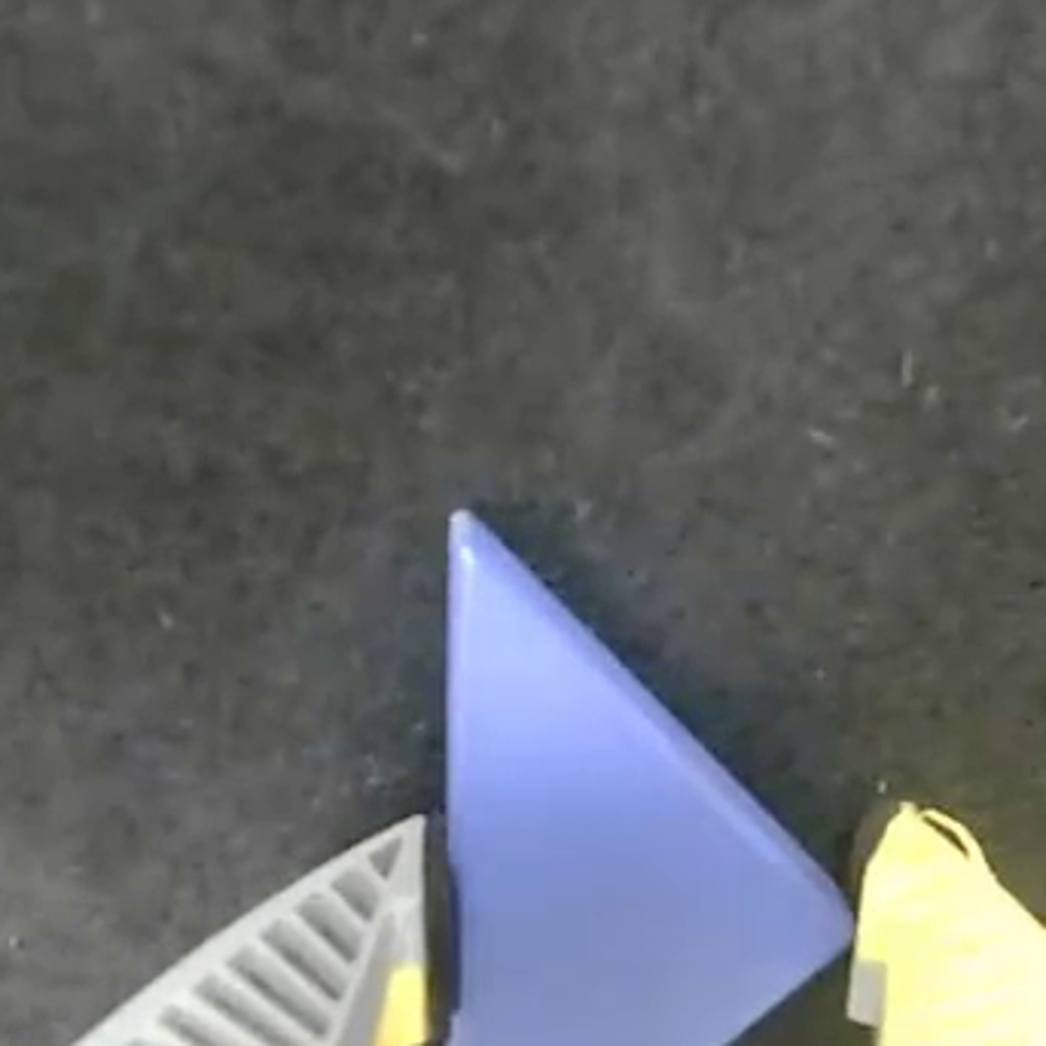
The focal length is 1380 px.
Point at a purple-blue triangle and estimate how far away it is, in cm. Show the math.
Location: (593, 885)
Edges: (449, 884), (836, 889)
Span in pixels = √((836 − 449)² + (889 − 884)²) = 387 px
Real span ≈ 3.1 cm
Distance = focal length × real span / span in pixels = 1380 × 3.1 / 387 = 11.1 cm
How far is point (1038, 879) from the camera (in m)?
0.119
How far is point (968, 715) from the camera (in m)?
0.113
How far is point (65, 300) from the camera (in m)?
0.101
